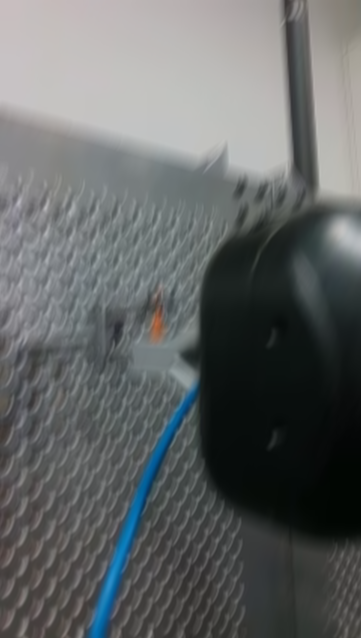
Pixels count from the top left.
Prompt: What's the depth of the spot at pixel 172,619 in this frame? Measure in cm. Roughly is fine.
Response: 38 centimetres

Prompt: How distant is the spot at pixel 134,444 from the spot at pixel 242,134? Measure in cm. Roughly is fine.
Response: 136 centimetres

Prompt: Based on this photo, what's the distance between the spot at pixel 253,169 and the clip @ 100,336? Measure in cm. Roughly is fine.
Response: 142 centimetres

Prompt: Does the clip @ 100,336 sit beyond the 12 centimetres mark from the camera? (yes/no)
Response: yes

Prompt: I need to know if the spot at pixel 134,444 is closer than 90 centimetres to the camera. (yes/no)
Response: yes

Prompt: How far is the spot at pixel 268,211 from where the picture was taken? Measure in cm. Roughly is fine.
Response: 49 centimetres

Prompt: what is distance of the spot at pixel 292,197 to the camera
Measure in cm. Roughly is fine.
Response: 51 centimetres

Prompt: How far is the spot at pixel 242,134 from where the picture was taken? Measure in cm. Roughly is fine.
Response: 150 centimetres

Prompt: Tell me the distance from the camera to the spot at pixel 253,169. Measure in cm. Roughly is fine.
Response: 151 centimetres

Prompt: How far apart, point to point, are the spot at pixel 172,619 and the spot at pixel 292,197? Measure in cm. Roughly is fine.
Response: 43 centimetres

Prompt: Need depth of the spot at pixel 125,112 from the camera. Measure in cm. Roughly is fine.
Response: 127 centimetres

